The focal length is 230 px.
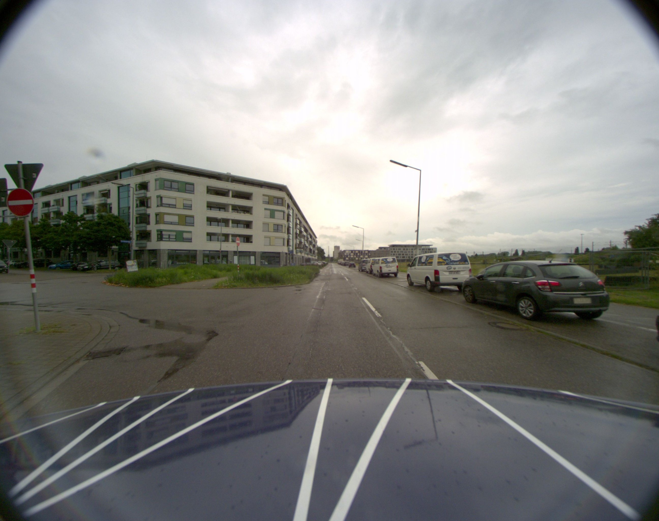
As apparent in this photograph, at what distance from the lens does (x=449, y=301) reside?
960 cm

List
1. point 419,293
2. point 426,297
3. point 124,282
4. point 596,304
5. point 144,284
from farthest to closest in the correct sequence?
point 124,282
point 144,284
point 419,293
point 426,297
point 596,304

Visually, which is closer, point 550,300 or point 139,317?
point 550,300

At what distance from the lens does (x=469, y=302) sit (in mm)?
8429

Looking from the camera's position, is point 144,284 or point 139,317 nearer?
point 139,317

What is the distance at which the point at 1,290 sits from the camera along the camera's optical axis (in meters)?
12.6

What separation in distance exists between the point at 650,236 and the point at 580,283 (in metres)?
49.0

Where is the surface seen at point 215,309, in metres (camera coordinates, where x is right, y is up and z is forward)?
(-4.07, -1.64, 8.18)

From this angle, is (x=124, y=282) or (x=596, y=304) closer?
(x=596, y=304)

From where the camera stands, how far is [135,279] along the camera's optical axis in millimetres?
13552

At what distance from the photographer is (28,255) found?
57.2 m

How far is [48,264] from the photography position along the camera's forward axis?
41.4 meters

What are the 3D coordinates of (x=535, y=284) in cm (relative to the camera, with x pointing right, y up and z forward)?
(516, -54, 583)

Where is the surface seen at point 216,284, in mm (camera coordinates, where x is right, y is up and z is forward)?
(-7830, -1450, 15801)

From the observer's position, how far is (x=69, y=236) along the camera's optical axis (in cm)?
3565

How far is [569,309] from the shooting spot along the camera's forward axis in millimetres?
5341

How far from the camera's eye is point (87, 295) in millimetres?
11138

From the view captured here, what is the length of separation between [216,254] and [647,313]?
46.7 m

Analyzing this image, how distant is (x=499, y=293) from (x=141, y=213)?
49.3 m

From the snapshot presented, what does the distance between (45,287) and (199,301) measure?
42.2 feet

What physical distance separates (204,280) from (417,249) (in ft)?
54.3

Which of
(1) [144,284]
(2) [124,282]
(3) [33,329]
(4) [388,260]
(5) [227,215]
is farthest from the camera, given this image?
(5) [227,215]

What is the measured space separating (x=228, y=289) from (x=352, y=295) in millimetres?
7104
